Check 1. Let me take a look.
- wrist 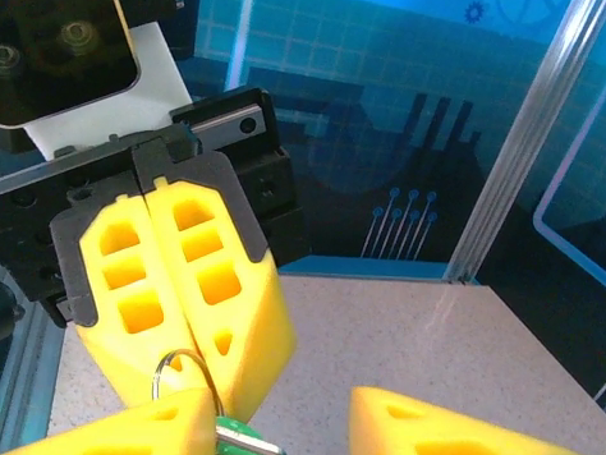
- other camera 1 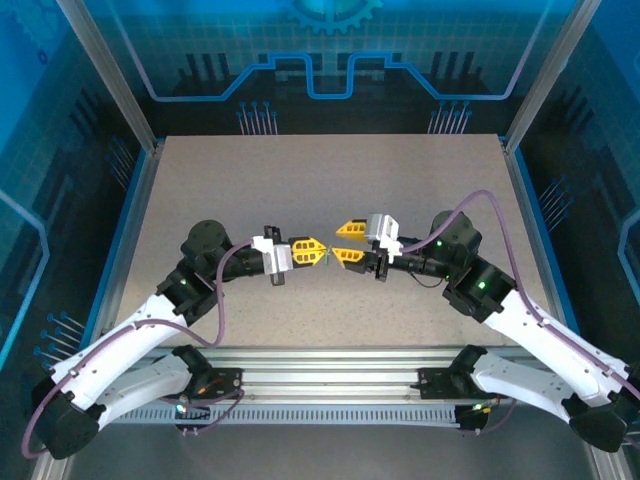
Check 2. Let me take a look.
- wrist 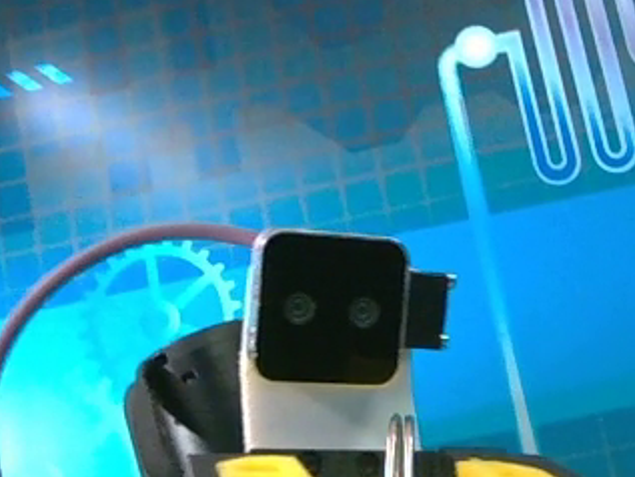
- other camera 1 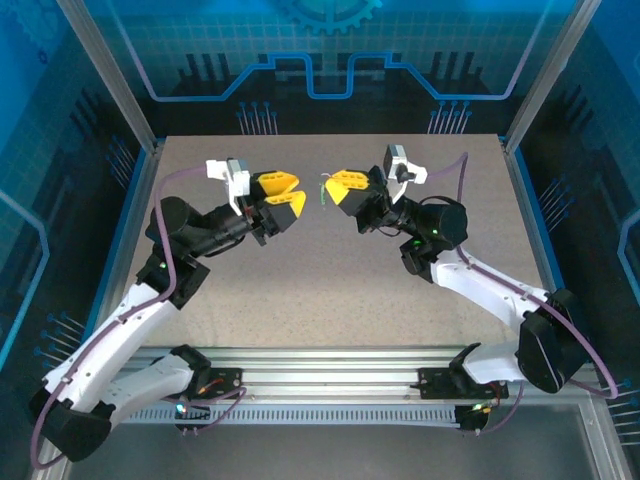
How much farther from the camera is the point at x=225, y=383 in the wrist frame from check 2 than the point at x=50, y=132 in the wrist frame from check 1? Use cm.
13.5cm

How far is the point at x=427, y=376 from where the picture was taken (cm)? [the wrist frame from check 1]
about 67.2cm

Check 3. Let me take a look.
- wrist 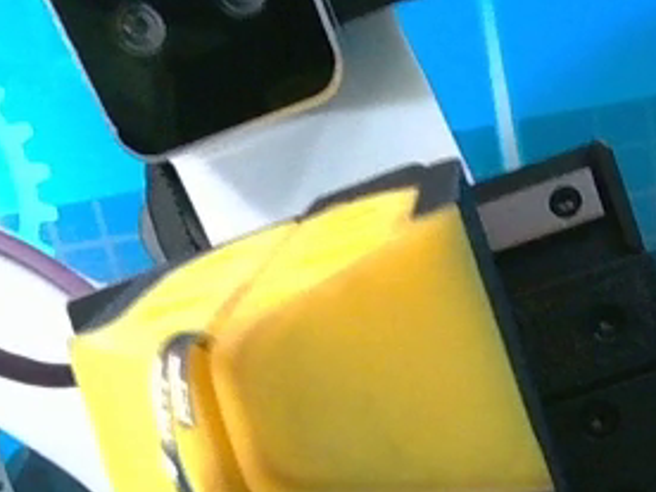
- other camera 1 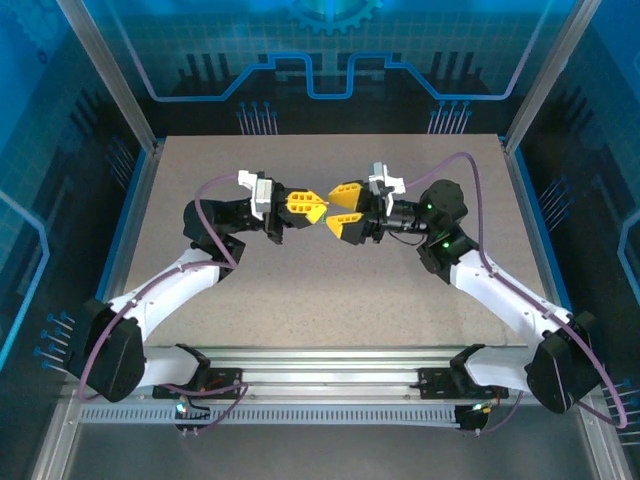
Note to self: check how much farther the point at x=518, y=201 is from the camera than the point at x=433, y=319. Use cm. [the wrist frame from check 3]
about 7.0cm

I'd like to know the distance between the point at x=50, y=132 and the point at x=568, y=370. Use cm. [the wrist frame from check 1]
about 81.2cm

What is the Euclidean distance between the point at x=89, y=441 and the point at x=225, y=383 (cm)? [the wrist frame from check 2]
about 51.2cm

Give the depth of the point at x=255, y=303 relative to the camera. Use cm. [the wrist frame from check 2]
about 21.5cm

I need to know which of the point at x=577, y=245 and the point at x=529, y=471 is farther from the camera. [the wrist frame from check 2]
the point at x=577, y=245

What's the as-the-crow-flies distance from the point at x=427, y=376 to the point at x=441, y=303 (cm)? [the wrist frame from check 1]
about 19.0cm

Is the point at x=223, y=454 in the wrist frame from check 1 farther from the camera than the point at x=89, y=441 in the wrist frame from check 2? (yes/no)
no

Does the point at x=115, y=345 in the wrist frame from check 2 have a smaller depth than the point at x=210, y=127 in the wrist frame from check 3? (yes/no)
no

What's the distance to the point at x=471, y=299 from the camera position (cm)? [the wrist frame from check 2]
about 69.6cm

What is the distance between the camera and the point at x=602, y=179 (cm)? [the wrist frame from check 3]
about 16.6cm

